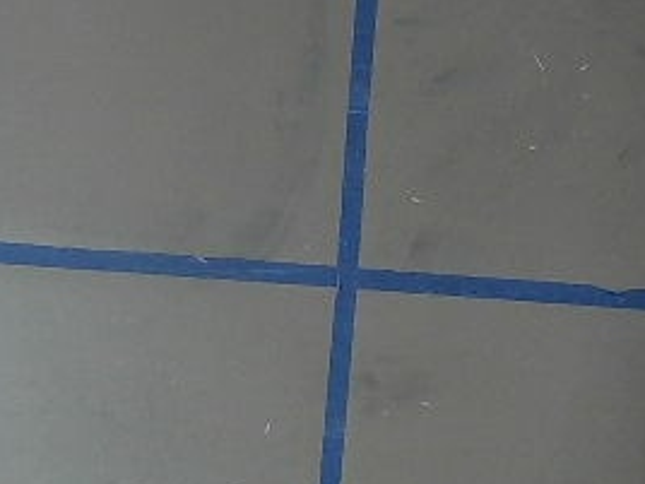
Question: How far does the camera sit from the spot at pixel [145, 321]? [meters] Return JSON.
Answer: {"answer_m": 0.514}

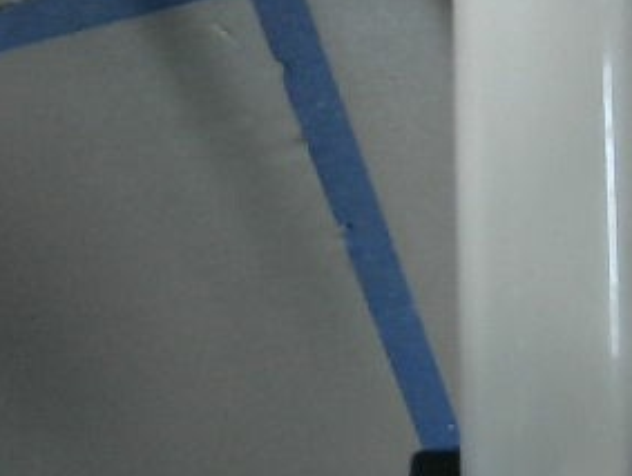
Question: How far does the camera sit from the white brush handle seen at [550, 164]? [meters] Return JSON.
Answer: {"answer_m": 0.121}

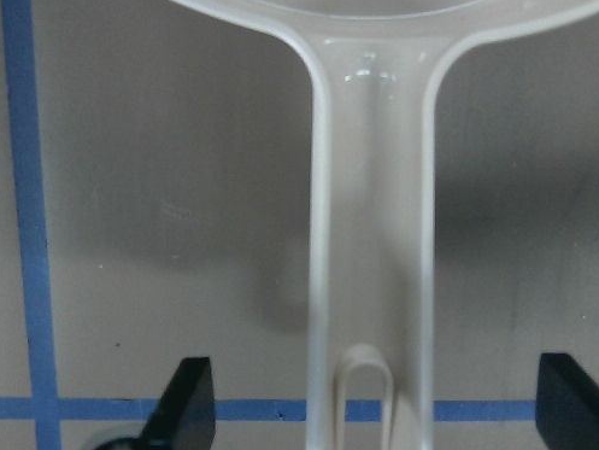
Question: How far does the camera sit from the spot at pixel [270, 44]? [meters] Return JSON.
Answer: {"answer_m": 0.200}

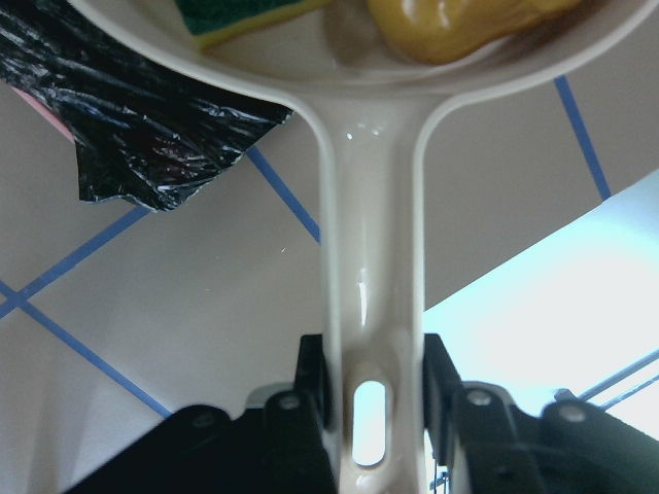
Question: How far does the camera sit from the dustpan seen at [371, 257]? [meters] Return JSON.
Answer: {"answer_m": 0.144}

